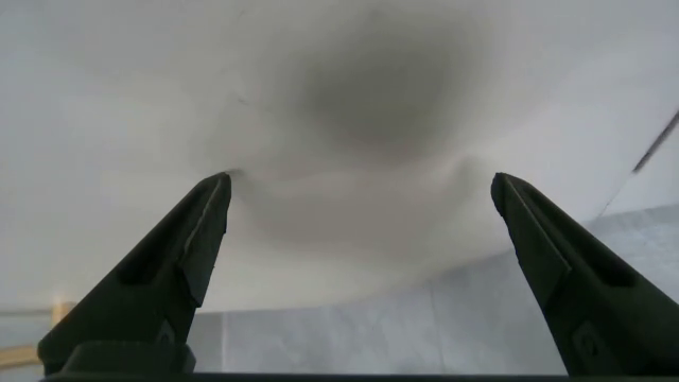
The distance between the camera and the point at (529, 348) comes out to 60cm.
The z-distance from the camera to the point at (512, 294) is 63cm.
The point at (251, 352) has a depth from the camera of 89cm.
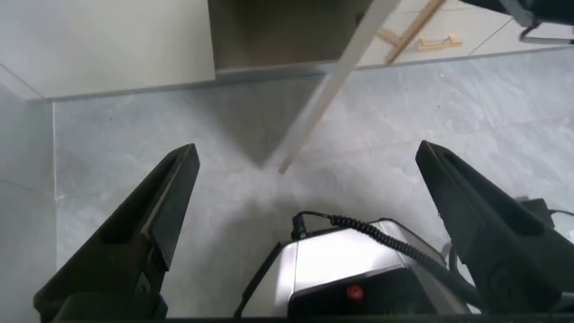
The distance between the camera and the point at (151, 103) comes out to 86cm.
The z-distance from the camera to the point at (164, 138) is 83cm.
The point at (15, 113) has a depth from the camera of 64cm.
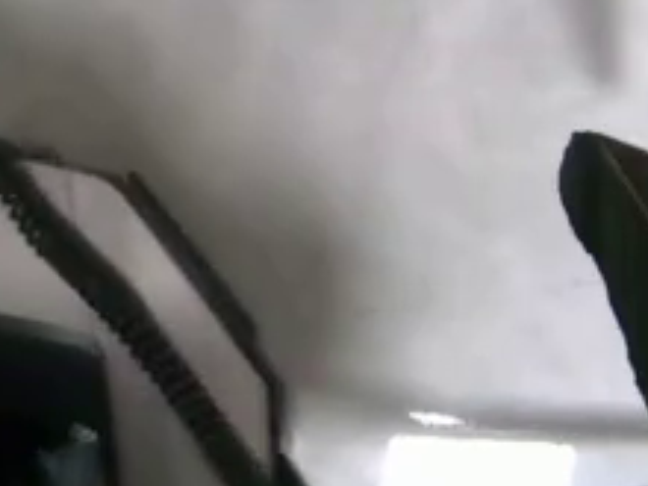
The distance between the camera and the point at (611, 98) comes out to 78cm.
The z-distance from the camera to the point at (363, 25) is 77cm.
The point at (98, 301) has a depth from the camera of 52cm.
